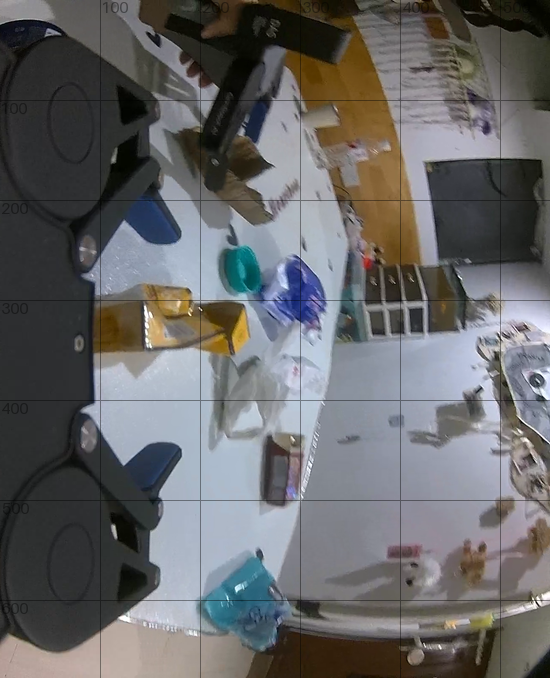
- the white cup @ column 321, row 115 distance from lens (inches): 28.4
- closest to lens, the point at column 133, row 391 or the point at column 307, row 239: point at column 133, row 391
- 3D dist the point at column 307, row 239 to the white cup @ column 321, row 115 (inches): 18.3
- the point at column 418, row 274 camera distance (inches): 53.3
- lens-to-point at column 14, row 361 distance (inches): 1.5
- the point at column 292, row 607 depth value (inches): 28.3
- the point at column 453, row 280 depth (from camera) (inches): 50.0
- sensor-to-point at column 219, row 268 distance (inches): 12.0
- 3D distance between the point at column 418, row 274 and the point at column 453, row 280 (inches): 7.2
